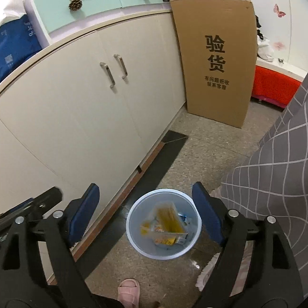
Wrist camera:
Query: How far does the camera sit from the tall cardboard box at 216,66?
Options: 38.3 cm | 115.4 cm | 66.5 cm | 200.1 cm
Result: 66.5 cm
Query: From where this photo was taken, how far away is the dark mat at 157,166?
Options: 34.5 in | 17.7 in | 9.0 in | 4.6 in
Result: 34.5 in
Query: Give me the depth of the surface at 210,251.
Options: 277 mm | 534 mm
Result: 534 mm
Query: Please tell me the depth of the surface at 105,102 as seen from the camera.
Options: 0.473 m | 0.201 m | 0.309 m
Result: 0.473 m
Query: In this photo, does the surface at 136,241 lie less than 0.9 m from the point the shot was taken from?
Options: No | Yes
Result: Yes
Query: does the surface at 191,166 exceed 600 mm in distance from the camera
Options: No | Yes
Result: Yes
